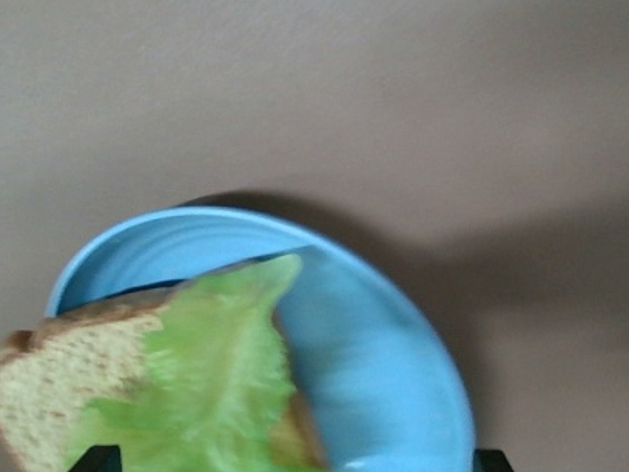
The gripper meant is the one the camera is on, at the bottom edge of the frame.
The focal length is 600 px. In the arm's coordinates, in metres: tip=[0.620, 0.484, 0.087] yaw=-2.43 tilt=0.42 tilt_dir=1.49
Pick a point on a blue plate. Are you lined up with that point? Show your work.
Blue plate: at (387, 367)
Spot straight below the gripper: (376, 318)
Error right in the picture: about 0.005 m
Error up in the picture: about -0.023 m
Picture right, in the arm's axes = (cos(yaw), sin(yaw)) = (cos(-2.43), sin(-2.43)) = (-0.757, -0.653)
Picture up, in the arm's axes = (-sin(yaw), cos(yaw)) = (0.653, -0.757)
Move = error right * picture right + error up * picture up = 0.005 * (-0.757, -0.653) + (-0.023) * (0.653, -0.757) = (-0.019, 0.014) m
Target = tip + move = (0.620, 0.484) + (-0.019, 0.014) = (0.601, 0.498) m
Distance to move = sqrt((-0.019)^2 + 0.014^2) = 0.024 m
Lined up (within 0.02 m)? 0.024 >= 0.02, so no
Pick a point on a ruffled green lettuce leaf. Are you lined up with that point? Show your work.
Ruffled green lettuce leaf: at (208, 437)
Spot straight below the gripper: (376, 318)
Error right in the picture: about -0.058 m
Error up in the picture: about -0.043 m
Picture right, in the arm's axes = (cos(yaw), sin(yaw)) = (cos(-2.43), sin(-2.43)) = (-0.757, -0.653)
Picture up, in the arm's axes = (-sin(yaw), cos(yaw)) = (0.653, -0.757)
Move = error right * picture right + error up * picture up = -0.058 * (-0.757, -0.653) + (-0.043) * (0.653, -0.757) = (0.016, 0.070) m
Target = tip + move = (0.620, 0.484) + (0.016, 0.070) = (0.636, 0.554) m
Distance to move = sqrt(0.016^2 + 0.070^2) = 0.072 m
Lined up (within 0.02 m)? 0.072 >= 0.02, so no
